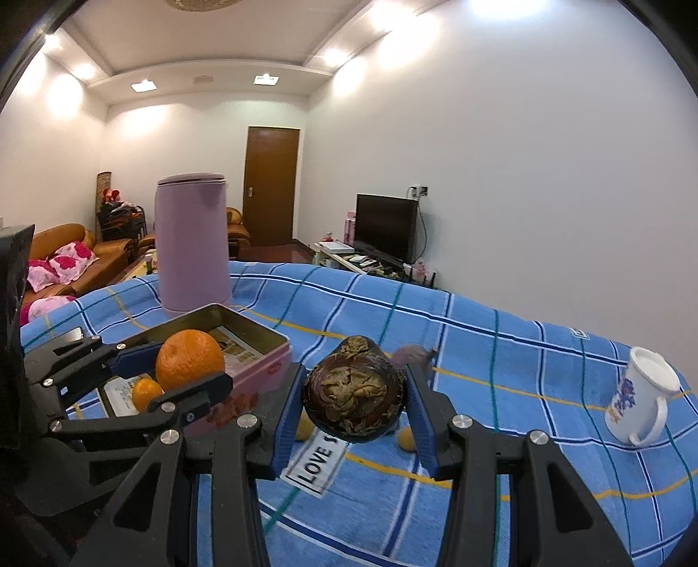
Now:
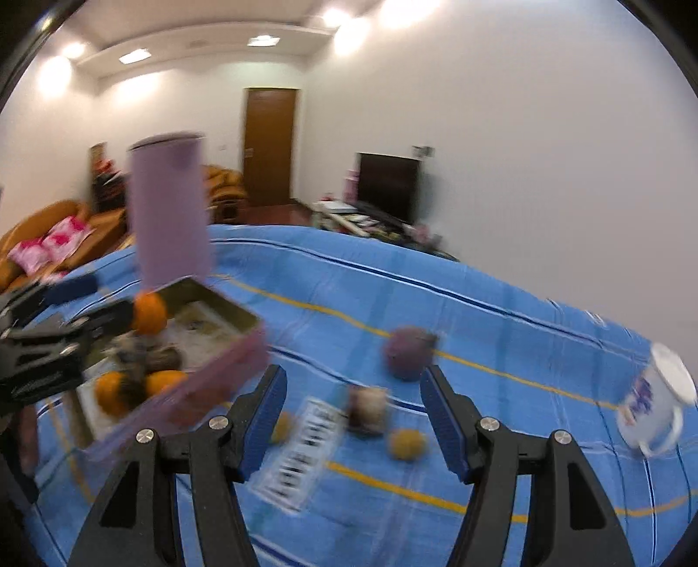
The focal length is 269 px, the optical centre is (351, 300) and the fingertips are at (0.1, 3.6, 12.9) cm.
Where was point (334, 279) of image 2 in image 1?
[343, 310]
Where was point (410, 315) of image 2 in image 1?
[410, 337]
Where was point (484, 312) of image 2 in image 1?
[475, 333]
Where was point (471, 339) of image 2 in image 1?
[464, 357]
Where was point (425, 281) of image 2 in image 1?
[423, 310]
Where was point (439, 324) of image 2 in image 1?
[434, 344]
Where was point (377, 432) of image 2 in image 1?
[387, 430]
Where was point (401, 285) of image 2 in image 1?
[402, 314]
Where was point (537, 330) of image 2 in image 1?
[523, 346]
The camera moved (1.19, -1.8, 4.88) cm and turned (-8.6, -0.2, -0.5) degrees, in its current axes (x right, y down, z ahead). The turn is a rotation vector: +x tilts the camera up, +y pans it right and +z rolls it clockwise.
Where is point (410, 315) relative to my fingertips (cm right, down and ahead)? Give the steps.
Same point in image 1: (410, 337)
Lens distortion: too large to triangulate
Estimated depth ≈ 30.5 cm
Right of the camera = (x − centre x) × depth / focal length = (410 − 351) × 30.5 / 269 = 6.7 cm
Down from the camera = (y − centre y) × depth / focal length = (315 − 300) × 30.5 / 269 = 1.7 cm
From the fingertips = (right, down, depth) − fingertips = (6.7, 1.7, 30.5) − (0.1, 3.6, 12.9) = (6.6, -1.9, 17.6) cm
Is that point where the fingertips would close? no
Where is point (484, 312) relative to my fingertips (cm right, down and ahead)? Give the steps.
Same point in image 1: (475, 333)
Lens distortion: too large to triangulate
Estimated depth ≈ 29.4 cm
Right of the camera ≈ 16.0 cm
Down from the camera ≈ 1.4 cm
From the fingertips = (right, down, depth) − fingertips = (16.0, 1.4, 29.4) − (0.1, 3.6, 12.9) = (15.9, -2.2, 16.5) cm
Is that point where the fingertips would close? no
